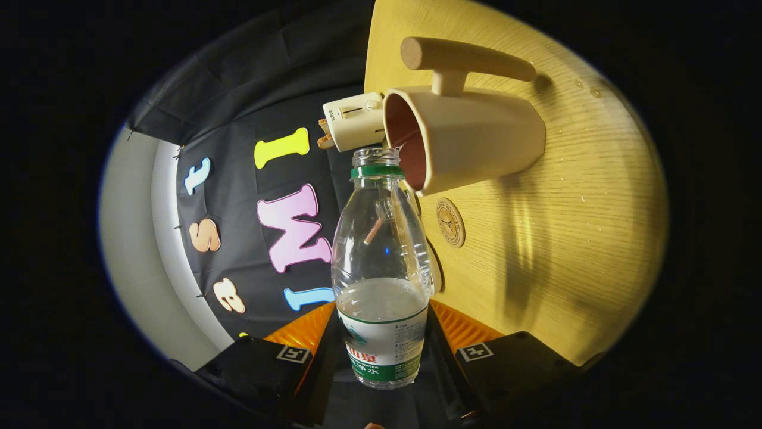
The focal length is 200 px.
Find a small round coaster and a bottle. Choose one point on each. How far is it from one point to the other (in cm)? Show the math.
Small round coaster: pixel (448, 215), depth ≈ 33.3 cm
Bottle: pixel (379, 266), depth ≈ 9.8 cm
Gap in the image plane ≈ 11.9 cm
Depth gap = 33.3 − 9.8 = 23.5 cm
Total distance = √(gap in the image plane² + depth gap²) = √(11.9² + 23.5²) = 26.3 cm
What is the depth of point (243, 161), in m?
0.72
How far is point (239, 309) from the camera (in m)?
0.69
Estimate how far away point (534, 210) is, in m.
0.15
